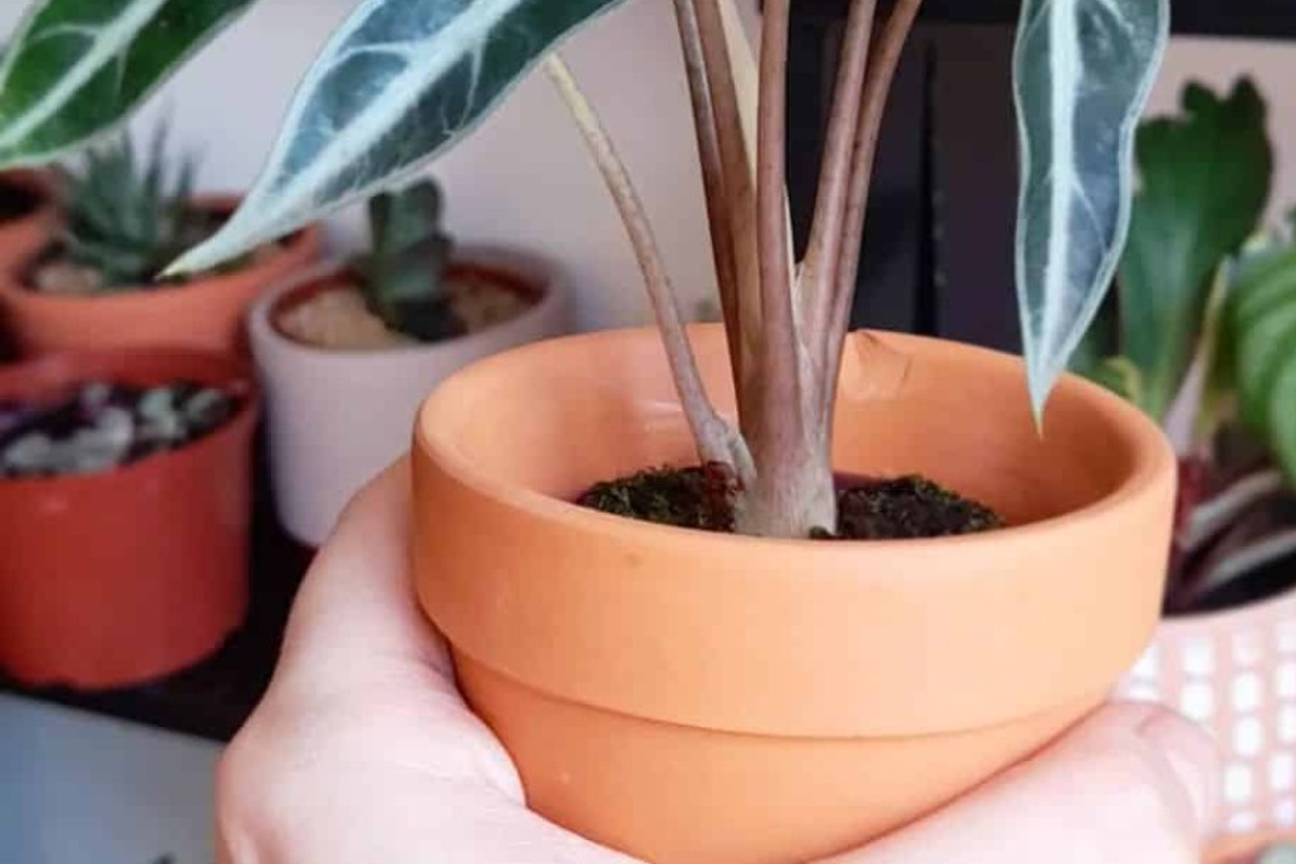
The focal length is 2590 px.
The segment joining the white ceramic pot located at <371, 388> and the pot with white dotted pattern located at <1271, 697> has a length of 28.3 cm.
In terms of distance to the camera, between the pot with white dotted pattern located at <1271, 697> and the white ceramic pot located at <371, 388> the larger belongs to the white ceramic pot.
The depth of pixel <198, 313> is 84.1 cm.
